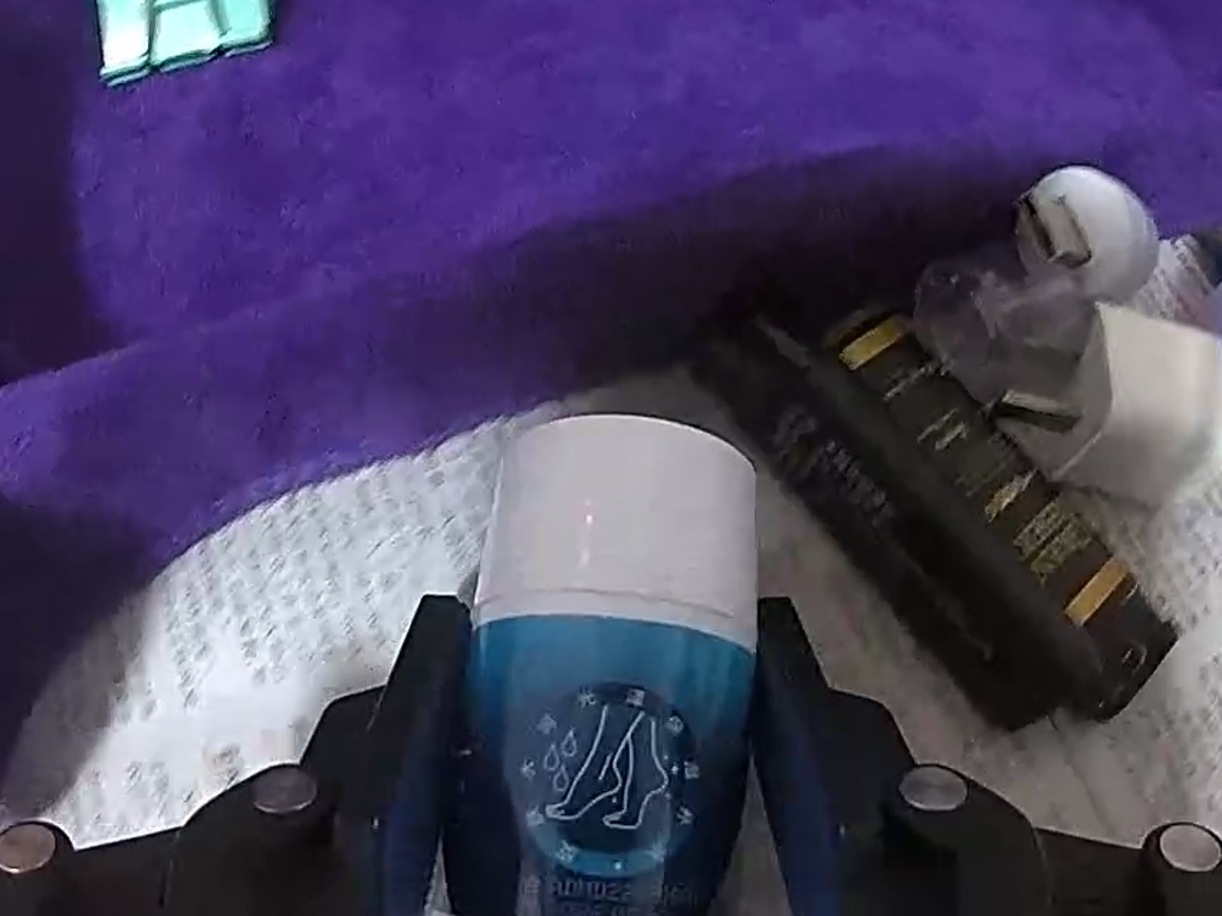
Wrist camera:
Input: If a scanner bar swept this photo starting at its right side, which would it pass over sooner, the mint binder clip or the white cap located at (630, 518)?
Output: the white cap
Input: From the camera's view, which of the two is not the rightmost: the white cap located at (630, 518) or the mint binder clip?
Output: the mint binder clip
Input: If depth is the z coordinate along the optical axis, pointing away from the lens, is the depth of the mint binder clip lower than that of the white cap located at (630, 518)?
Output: no
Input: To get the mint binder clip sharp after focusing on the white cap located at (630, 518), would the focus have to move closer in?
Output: no
